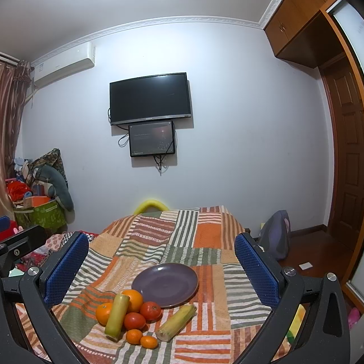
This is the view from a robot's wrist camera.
which one closer to camera, the empty purple plate at x=164, y=284 or the bag at x=277, y=233? empty purple plate
Find the depth of the surface at x=258, y=213. Report lengths in meters. Round it. 1.6
How far is the bag at x=277, y=233 located from the surface at x=17, y=191? Report lengths in meters. Round it. 2.5
Can you measure the surface at x=134, y=161 to the empty purple plate at x=164, y=284? Report lengths in meters. Round it. 1.3
What distance is there between the surface at x=258, y=213 and the surface at x=83, y=282? Report lengths in meters. Round it. 1.6
closest to cam between the surface at x=83, y=282 and the surface at x=17, y=191? surface at x=83, y=282
Judge whether the surface at x=134, y=161 lies more than 0.9 m away from the camera. yes
